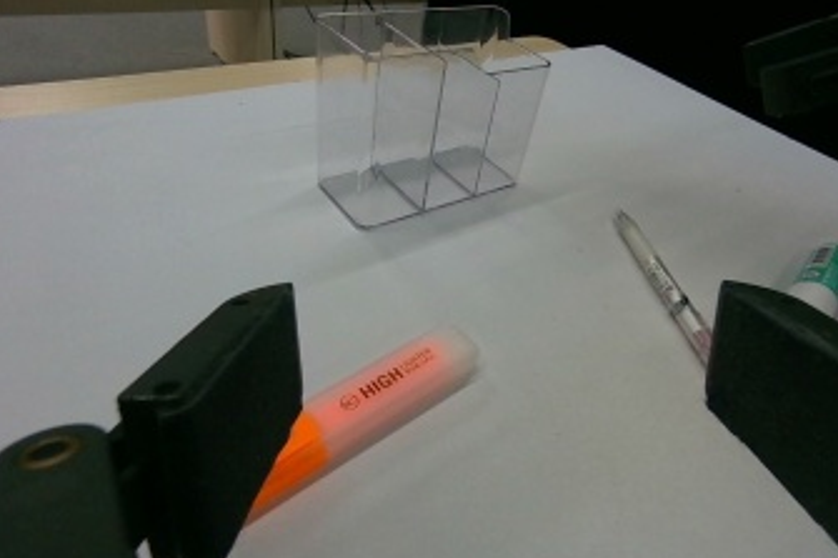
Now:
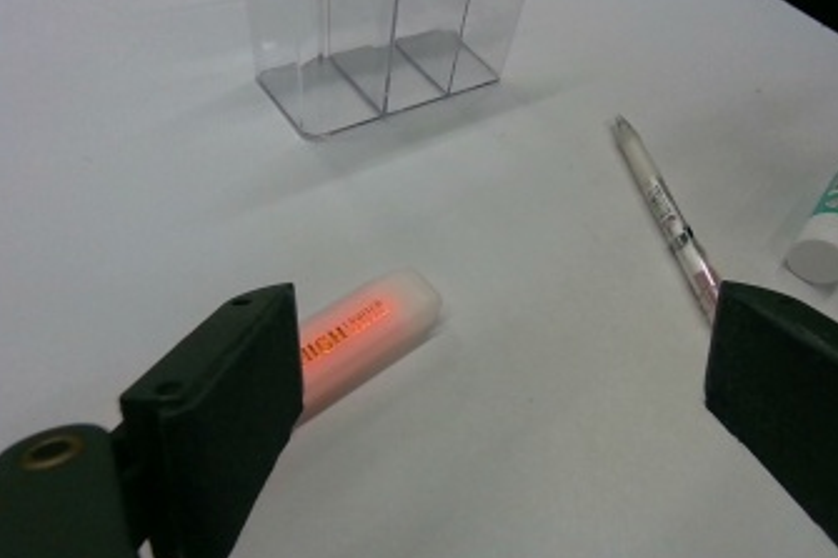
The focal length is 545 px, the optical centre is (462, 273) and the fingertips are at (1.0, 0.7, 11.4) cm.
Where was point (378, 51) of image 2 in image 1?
[419, 162]
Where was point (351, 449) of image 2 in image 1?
[403, 472]
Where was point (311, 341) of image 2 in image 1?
[374, 379]
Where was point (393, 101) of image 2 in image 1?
[430, 200]
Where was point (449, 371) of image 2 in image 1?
[485, 410]
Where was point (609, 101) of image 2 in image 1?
[610, 199]
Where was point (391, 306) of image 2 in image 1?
[438, 353]
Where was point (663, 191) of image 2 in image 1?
[660, 267]
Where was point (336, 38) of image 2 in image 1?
[386, 153]
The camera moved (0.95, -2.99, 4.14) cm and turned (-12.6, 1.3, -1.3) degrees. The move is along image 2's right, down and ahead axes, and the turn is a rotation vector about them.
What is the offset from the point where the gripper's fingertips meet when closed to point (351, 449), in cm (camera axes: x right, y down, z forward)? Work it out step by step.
Match in image 1: (403, 472)
Lens distortion: small
With the camera's turn undone = (403, 472) rotated by (12.6, -1.3, 1.3) degrees = (391, 343)
Shift in y = 343 - 449 = -106 px
Pixels from centre = 343 - 273 = 70 px
Depth = (focal length · move down - pixels from centre · move ahead) / shift = (545 · (-2.99) - 70 · 4.14) / (-106) = (-1629.55 - 289.8) / (-106) = -1919.35 / (-106) = 18.1 cm
Right of the camera = (x - centre x) · depth / focal length = (351 - 462) · 18.1 / 545 = -3.7 cm
Down from the camera = (y - centre y) · depth / focal length = (449 - 273) · 18.1 / 545 = 5.8 cm
From the fingertips = (right, down, depth) - fingertips = (-3.7, 5.8, 18.1) - (1.0, 0.7, 11.4) = (-4.7, 5.1, 6.7) cm
If I closed now, would that point be between the fingertips? no
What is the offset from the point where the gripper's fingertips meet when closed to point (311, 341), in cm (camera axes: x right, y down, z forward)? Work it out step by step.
Match in image 1: (374, 379)
Lens distortion: small
With the camera's turn undone = (374, 379) rotated by (12.6, -1.3, 1.3) degrees = (362, 256)
Shift in y = 256 - 341 = -85 px
Pixels from centre = 256 - 273 = -17 px
Depth = (focal length · move down - pixels from centre · move ahead) / shift = (545 · (-2.99) - (-17) · 4.14) / (-85) = (-1629.55 - (-70.38)) / (-85) = -1559.17 / (-85) = 18.3 cm
Right of the camera = (x - centre x) · depth / focal length = (311 - 462) · 18.3 / 545 = -5.1 cm
Down from the camera = (y - centre y) · depth / focal length = (341 - 273) · 18.3 / 545 = 2.3 cm
From the fingertips = (right, down, depth) - fingertips = (-5.1, 2.3, 18.3) - (1.0, 0.7, 11.4) = (-6.1, 1.6, 6.9) cm
If I closed now, would that point be between the fingertips? no
